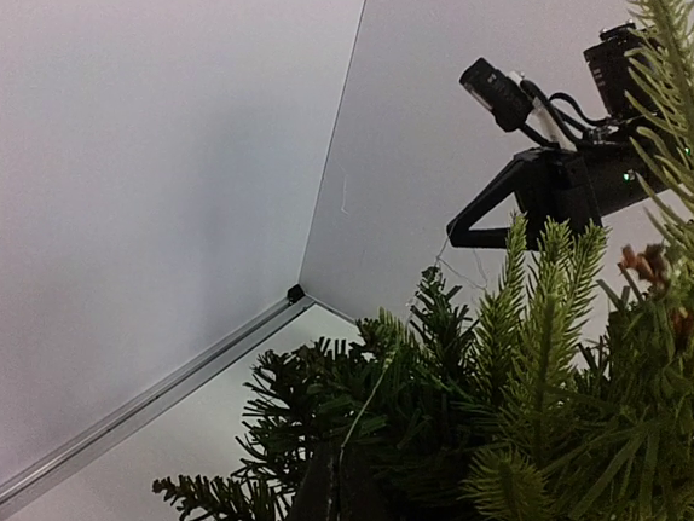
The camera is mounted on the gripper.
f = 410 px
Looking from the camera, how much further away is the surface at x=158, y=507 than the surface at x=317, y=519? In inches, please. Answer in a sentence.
Depth difference is 10.4 inches.
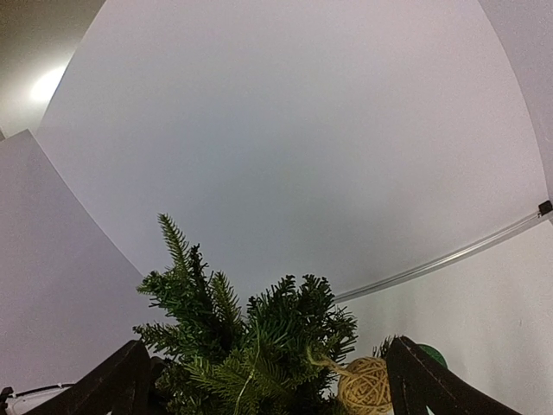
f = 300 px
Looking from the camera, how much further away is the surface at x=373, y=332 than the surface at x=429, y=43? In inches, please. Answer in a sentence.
Depth difference is 5.5 inches.
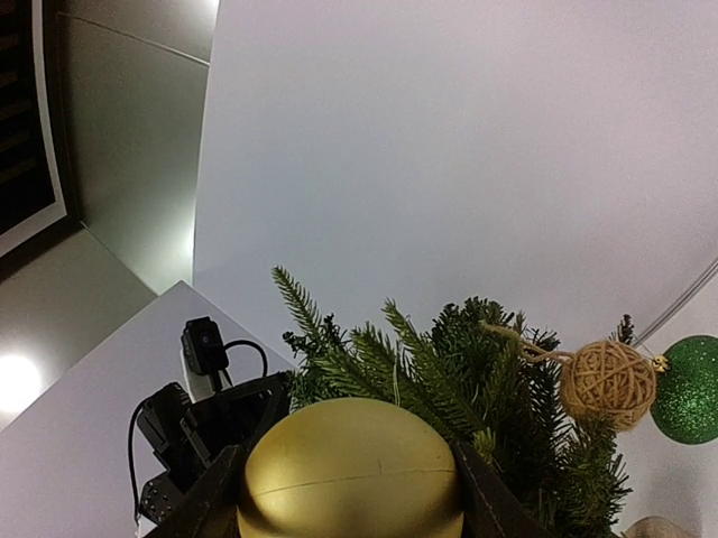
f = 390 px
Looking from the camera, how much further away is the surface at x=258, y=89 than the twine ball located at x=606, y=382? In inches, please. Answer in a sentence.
Depth difference is 19.2 inches.
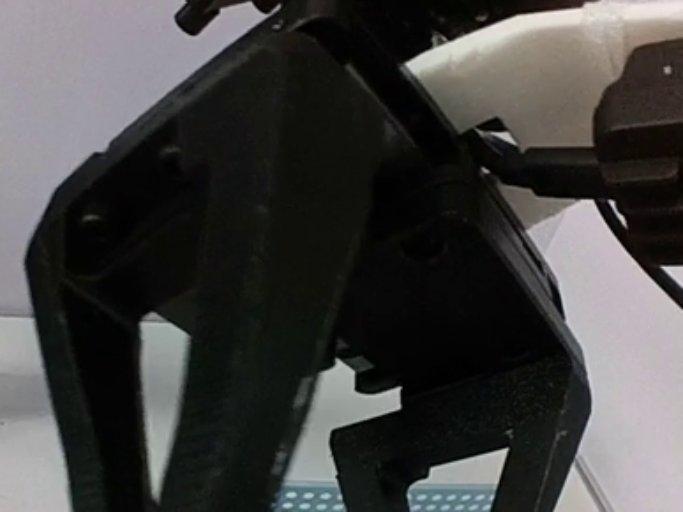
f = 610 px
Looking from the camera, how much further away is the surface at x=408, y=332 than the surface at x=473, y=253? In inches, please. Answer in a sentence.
Depth difference is 0.8 inches.
